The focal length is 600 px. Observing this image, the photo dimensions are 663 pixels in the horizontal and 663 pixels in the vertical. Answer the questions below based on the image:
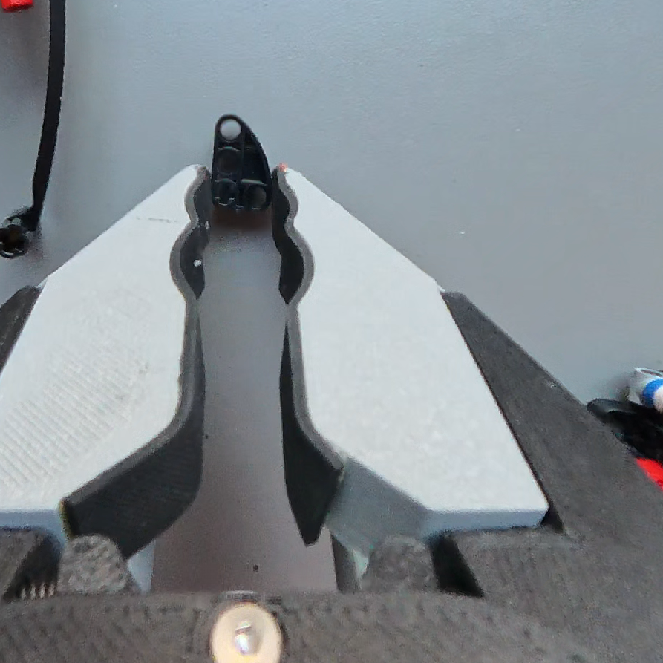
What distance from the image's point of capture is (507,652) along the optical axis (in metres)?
0.057

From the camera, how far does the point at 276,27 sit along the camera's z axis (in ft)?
0.473

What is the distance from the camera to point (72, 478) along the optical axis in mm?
67

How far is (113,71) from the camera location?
5.61 inches

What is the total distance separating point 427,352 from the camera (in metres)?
0.089

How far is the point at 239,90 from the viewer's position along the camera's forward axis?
147 millimetres

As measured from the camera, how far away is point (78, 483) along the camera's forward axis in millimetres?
66

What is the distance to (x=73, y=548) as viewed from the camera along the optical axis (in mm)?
61
